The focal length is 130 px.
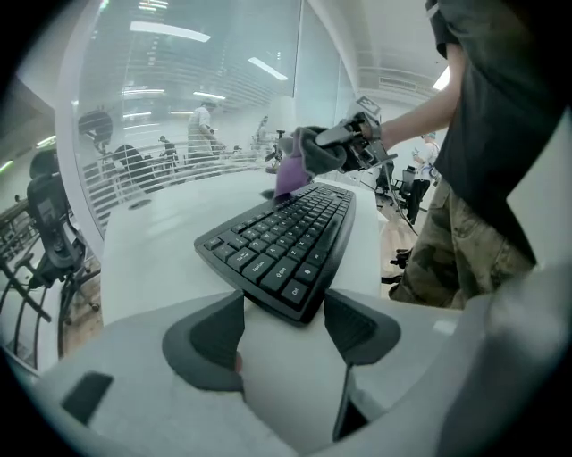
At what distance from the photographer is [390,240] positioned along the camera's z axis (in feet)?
5.308

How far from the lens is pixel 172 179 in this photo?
385mm

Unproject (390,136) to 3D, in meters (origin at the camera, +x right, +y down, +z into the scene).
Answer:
(0.227, -0.200, 0.222)

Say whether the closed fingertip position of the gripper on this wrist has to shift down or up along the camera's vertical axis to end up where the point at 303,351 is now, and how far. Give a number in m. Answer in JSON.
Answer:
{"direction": "down", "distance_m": 0.037}

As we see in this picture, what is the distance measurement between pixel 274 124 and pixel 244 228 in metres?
0.619

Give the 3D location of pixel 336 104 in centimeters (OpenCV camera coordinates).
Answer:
(60.1, -148.1, 125.5)

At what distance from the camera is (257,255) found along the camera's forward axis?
131 millimetres

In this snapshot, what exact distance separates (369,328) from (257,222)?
0.542ft

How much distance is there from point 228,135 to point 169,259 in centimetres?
59.9

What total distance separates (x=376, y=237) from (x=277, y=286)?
209mm

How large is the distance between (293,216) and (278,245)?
7.4 cm

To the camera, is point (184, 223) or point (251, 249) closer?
point (251, 249)

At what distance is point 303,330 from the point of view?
91 millimetres

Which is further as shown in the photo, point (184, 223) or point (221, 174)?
point (221, 174)

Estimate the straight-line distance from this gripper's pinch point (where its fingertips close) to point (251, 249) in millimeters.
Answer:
59

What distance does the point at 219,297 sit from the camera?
0.072 m

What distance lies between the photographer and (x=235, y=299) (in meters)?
0.074

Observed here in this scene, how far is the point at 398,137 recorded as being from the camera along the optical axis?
0.220 m

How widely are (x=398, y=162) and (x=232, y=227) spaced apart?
4123mm

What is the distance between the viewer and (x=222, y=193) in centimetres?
34.0

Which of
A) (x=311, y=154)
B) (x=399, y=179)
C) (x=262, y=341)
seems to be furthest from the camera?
(x=399, y=179)

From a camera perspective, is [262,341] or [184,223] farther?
[184,223]

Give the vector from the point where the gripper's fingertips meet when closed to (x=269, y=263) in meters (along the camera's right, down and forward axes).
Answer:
(-0.024, -0.019, 0.012)

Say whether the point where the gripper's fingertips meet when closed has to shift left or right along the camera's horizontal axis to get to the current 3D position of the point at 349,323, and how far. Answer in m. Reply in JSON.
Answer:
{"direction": "right", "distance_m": 0.025}

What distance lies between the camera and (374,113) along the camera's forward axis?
0.658 ft

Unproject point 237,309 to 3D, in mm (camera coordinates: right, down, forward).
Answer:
(-31, 52, 74)

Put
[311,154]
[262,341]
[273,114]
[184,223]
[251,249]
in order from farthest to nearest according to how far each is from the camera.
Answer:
[273,114] > [311,154] > [184,223] > [251,249] > [262,341]
